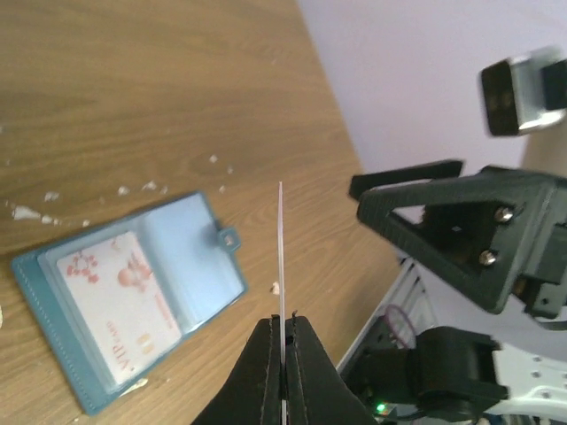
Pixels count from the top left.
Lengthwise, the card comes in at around 8.7 centimeters.
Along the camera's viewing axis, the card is 22.4 centimeters out.
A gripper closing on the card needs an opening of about 5.2 centimeters.
